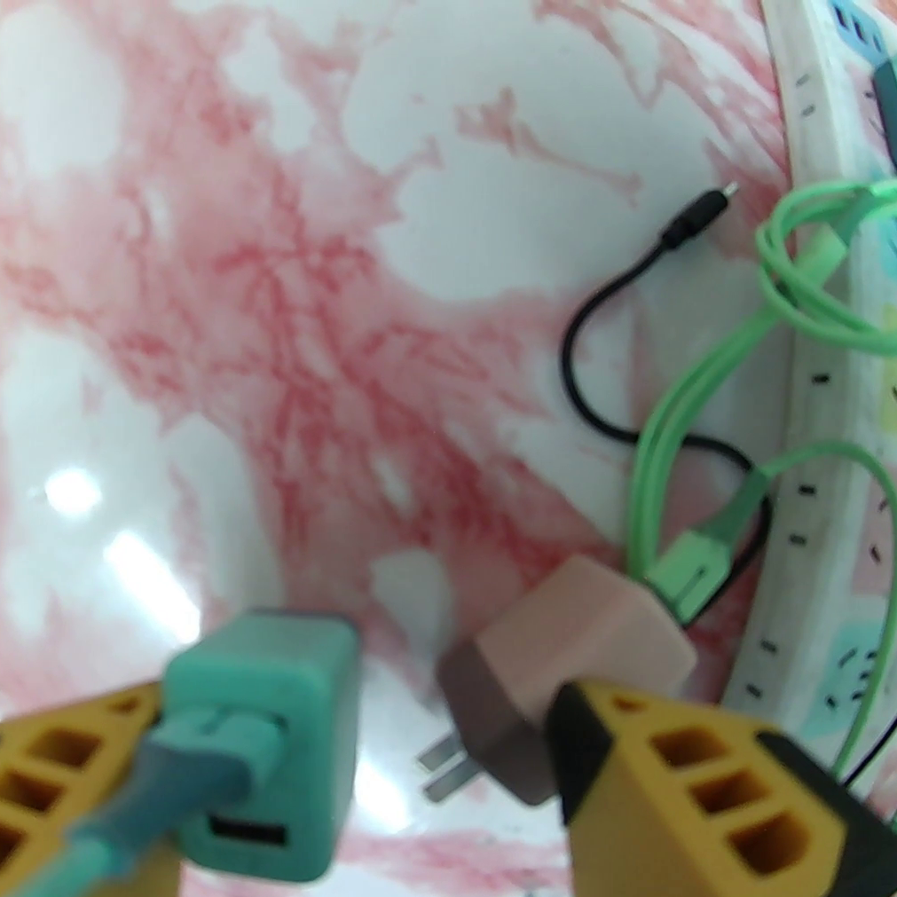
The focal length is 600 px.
In photo terms, if a rope tied to the white socket strip is pulled leftwards, does the white socket strip move toward the centre or away from the centre?
toward the centre
Suppose a grasp at the current spot misses the white socket strip. Seen from the camera, which side of the empty grasp is the white socket strip on, right or left?
right
Sorting objects by depth in ascending order, with depth measured from the camera, which comes last, the loose teal plug at (271, 711) or the white socket strip?
the white socket strip
With a horizontal ruler's zero at the left edge of the photo, which has the larger reading, the pink plug at (581, 639) or the loose teal plug at (271, 711)?
the pink plug
In the OpenGL convention, where the camera looks down the negative z axis, which object has a z value nearer to zero, the loose teal plug at (271, 711) or the white socket strip?
the loose teal plug
To find the loose teal plug at (271, 711) in a copy of this photo flipped top-to-bottom, should you look on the left or right?
left
